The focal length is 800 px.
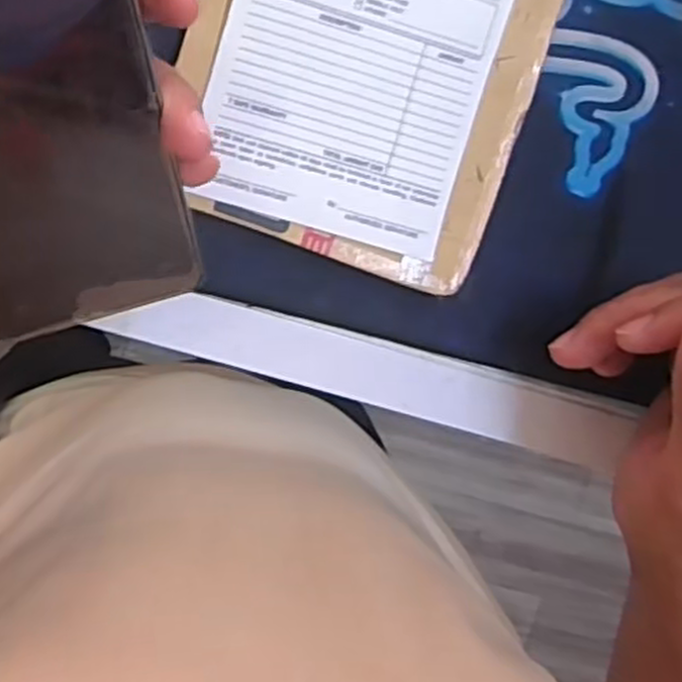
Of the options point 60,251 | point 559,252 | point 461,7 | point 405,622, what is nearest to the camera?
point 60,251

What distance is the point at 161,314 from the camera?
0.32 meters

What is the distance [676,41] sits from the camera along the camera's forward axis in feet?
1.14

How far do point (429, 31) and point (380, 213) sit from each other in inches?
2.92

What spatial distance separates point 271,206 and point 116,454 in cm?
13.8

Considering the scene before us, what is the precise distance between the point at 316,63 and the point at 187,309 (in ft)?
0.37

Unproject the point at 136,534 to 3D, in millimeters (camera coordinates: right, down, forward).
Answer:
(-74, 69, 288)

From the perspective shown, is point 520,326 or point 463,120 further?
point 520,326

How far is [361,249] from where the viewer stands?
0.32 m

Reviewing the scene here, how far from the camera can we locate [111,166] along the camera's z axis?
0.23 m

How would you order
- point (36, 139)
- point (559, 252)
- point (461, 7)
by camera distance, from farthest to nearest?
point (559, 252) > point (461, 7) > point (36, 139)

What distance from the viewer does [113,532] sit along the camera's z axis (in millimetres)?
289

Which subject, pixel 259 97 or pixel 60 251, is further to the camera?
pixel 259 97

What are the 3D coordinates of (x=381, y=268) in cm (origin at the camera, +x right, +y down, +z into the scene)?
(1.5, -3.1, 32.6)

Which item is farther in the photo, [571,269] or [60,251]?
[571,269]

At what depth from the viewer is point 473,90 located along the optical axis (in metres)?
0.32

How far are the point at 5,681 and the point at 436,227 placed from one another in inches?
8.63

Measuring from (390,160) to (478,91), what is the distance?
0.04m

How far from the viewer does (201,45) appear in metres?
0.29

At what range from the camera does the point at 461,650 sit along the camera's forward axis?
0.920 ft

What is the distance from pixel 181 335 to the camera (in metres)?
0.33

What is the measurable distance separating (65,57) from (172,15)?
34 millimetres

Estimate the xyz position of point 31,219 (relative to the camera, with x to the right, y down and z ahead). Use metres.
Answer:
(-0.098, -0.038, 0.239)
